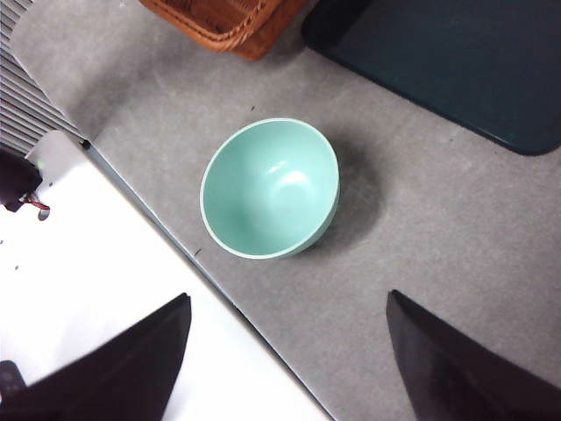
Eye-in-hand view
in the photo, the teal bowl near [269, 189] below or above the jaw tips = Above.
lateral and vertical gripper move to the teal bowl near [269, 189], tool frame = 1.7 cm to the left, 4.5 cm down.
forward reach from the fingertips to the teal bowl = 25.0 cm.
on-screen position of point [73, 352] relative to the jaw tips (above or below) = Below.
